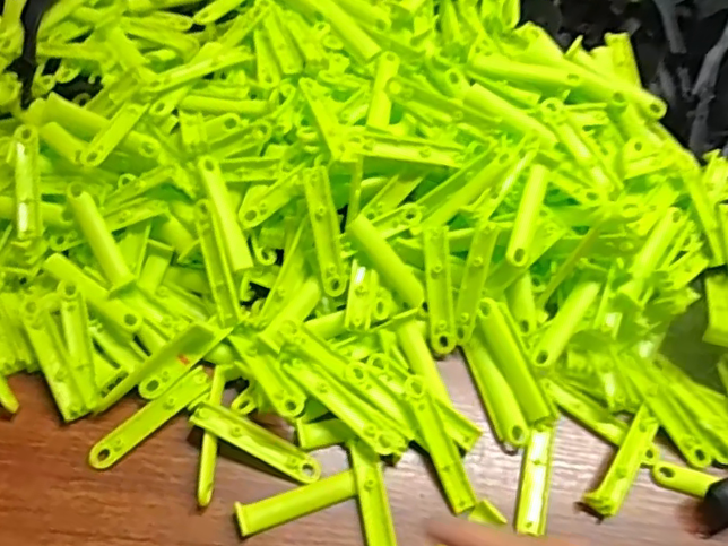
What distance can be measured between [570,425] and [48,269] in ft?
1.07

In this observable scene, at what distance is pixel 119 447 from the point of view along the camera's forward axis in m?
0.35

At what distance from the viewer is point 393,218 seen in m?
0.41

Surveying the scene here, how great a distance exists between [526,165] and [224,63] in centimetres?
20.8

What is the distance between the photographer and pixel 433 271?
40.5 cm

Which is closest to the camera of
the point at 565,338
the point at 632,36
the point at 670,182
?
the point at 565,338

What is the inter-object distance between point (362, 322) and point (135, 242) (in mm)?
147

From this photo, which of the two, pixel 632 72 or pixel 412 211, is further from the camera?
pixel 632 72

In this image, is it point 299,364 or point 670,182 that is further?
point 670,182

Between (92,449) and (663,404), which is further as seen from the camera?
(663,404)

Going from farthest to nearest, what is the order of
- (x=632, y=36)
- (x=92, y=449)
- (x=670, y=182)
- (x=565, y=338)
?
(x=632, y=36) → (x=670, y=182) → (x=565, y=338) → (x=92, y=449)

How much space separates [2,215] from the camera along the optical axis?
0.40 m

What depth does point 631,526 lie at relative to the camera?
37.4cm

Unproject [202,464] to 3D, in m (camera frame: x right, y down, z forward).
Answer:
(-0.085, 0.101, 0.345)

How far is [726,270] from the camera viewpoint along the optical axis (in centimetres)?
43.0

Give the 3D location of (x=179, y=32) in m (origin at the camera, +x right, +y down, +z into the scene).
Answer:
(-0.130, -0.169, 0.458)

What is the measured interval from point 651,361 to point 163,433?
0.948 ft

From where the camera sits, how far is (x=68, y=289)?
14.91 inches

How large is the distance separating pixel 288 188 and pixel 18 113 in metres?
0.19

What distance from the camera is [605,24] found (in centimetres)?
49.1

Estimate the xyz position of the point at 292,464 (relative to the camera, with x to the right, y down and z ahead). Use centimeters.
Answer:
(-3.9, 10.4, 36.1)

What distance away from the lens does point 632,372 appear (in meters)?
0.40
